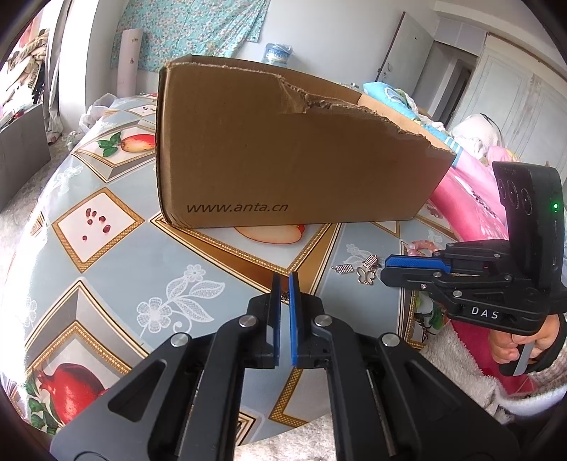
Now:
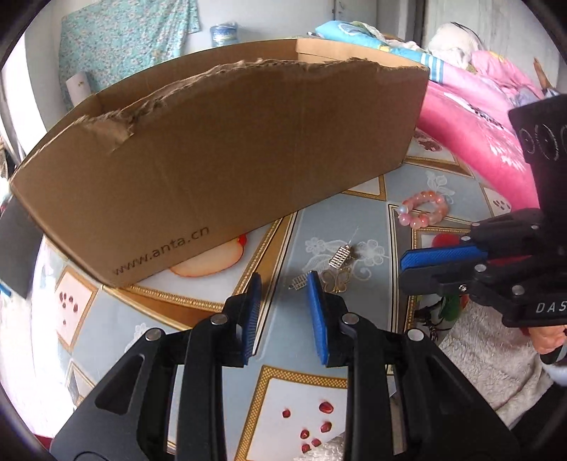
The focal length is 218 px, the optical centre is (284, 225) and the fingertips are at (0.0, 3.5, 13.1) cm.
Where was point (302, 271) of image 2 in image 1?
[344, 262]
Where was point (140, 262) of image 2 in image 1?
[218, 210]
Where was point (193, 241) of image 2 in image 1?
[270, 212]
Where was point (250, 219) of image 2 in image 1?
[317, 213]
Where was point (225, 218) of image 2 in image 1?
[303, 204]
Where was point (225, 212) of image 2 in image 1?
[306, 200]
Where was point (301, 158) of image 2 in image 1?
[365, 185]
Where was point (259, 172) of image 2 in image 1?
[342, 183]
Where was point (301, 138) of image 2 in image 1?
[372, 172]
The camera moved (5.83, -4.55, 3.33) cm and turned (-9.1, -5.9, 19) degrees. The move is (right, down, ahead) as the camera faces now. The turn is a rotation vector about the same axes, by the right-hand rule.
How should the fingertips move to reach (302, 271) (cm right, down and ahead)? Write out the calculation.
In image 1: (344, 262)
Lens distortion: small
Without the rotation = (344, 262) rotated by (9.1, 5.9, -19) degrees = (371, 202)
Shift in x = 371 − 302 = 69 px
Pixels from centre = 371 − 284 = 87 px
Depth = (focal length × move right − pixels from centre × move ahead) ÷ shift = (218 × 5.83 − 87 × 3.33) ÷ 69 = (1270.94 − 289.71) ÷ 69 = 981.23 ÷ 69 = 14.2 cm
Right of the camera = (x − centre x) × depth ÷ focal length = (302 − 284) × 14.2 ÷ 218 = 1.2 cm
Down from the camera = (y − centre y) × depth ÷ focal length = (271 − 225) × 14.2 ÷ 218 = 3.0 cm
From the fingertips = (right, down, depth) − fingertips = (1.2, 3.0, 14.2) − (0.0, 3.5, 13.1) = (1.2, -0.5, 1.1) cm
Between the fingers? maybe
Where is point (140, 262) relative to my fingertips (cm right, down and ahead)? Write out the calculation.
In image 1: (218, 210)
Lens distortion: too large to triangulate
Depth ≈ 11.9 cm
Right of the camera ≈ -9.5 cm
Down from the camera ≈ 2.5 cm
From the fingertips = (right, down, depth) − fingertips = (-9.5, 2.5, 11.9) − (0.0, 3.5, 13.1) = (-9.5, -1.0, -1.2) cm
Between the fingers? no
